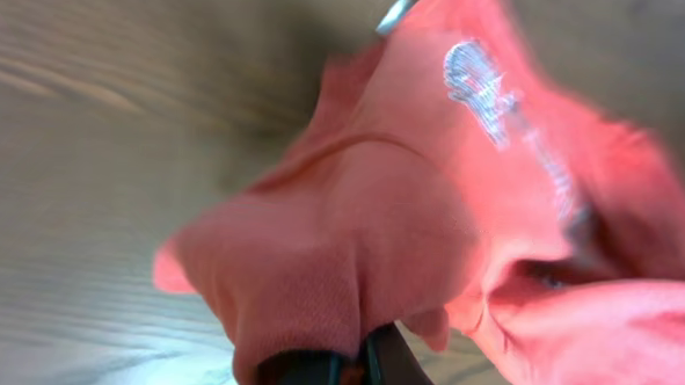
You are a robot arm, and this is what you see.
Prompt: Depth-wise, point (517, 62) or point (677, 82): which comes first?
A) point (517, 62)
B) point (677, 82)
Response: A

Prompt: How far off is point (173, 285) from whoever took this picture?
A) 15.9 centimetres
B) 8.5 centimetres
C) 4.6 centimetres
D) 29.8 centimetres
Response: D

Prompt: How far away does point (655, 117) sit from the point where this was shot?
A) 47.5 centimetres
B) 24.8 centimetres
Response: A

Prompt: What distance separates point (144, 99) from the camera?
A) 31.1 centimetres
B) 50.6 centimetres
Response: A

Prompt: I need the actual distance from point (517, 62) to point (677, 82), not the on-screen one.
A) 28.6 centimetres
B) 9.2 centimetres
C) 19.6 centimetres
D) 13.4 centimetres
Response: A

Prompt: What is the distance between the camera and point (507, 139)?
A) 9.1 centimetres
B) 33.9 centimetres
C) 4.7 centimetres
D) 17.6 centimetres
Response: B

